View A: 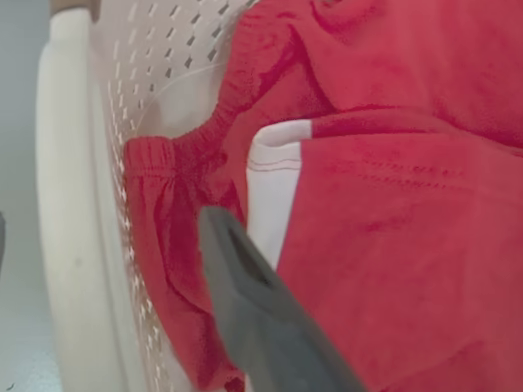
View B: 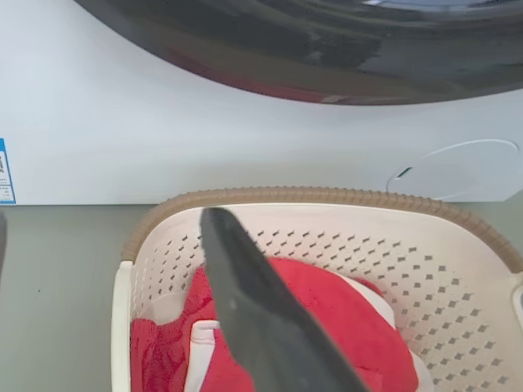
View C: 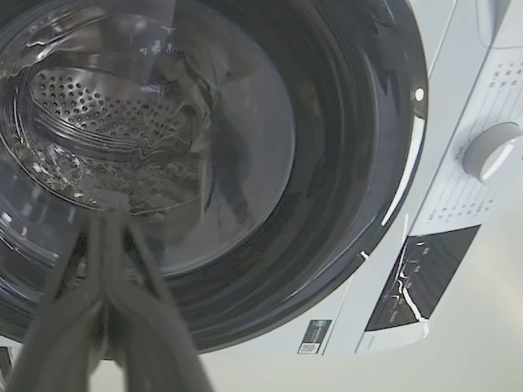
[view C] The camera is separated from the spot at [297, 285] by 51cm.
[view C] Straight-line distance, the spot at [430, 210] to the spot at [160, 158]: 27cm.
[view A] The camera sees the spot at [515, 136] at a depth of 21cm.
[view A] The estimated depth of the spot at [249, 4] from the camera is 20cm.
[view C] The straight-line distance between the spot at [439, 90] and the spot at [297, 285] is 21cm.
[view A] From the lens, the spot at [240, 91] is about 21cm away.
